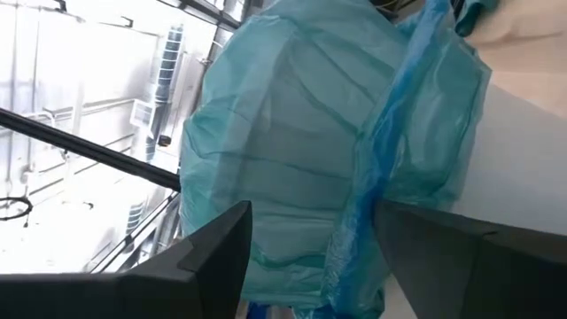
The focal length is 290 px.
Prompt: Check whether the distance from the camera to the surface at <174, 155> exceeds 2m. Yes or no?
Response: yes

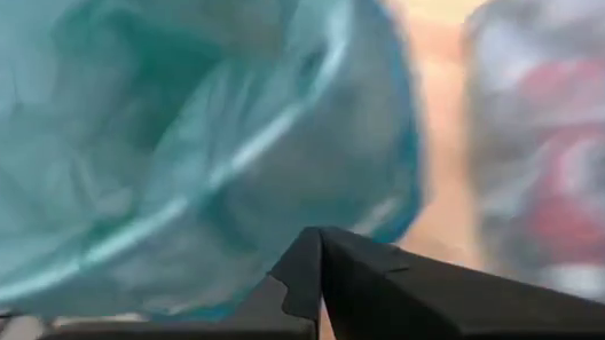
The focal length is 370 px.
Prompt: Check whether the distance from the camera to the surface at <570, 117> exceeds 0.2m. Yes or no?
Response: yes

